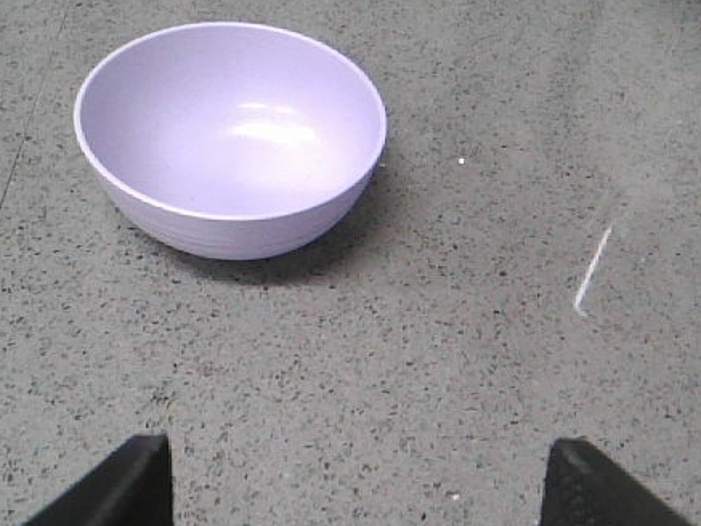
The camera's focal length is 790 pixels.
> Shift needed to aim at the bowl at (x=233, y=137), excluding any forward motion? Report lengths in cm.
left 6.3cm; up 0.2cm
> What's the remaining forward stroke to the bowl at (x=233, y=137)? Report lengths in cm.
30.3cm
